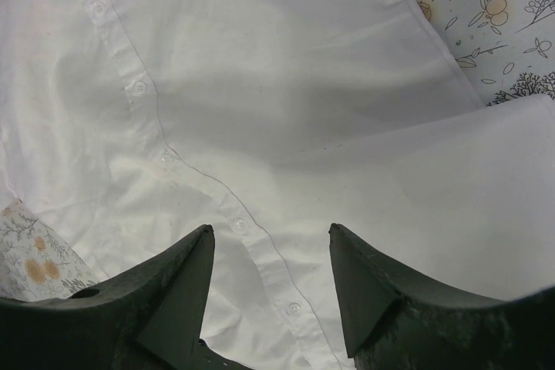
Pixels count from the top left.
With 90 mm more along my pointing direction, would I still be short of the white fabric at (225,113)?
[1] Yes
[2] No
1
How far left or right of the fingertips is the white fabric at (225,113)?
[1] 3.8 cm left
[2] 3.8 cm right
1
